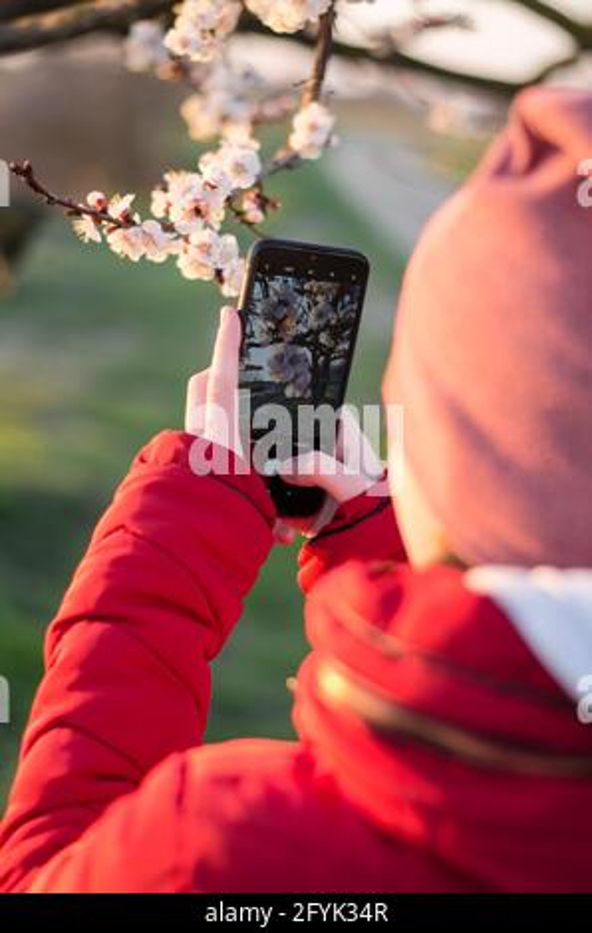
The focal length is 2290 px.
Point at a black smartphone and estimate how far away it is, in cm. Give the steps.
Pixel: (296, 352)
Edge pixels: (285, 515), (306, 243)
Size in pixels = √((306 - 285)² + (515 - 243)²) = 273 px
Actual size ≈ 14.6 cm
Distance = focal length · actual size / size in pixels = 2290 · 14.6 / 273 = 122.5 cm
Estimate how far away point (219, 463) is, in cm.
109.0
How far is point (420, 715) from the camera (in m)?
0.903
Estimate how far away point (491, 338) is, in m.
0.946
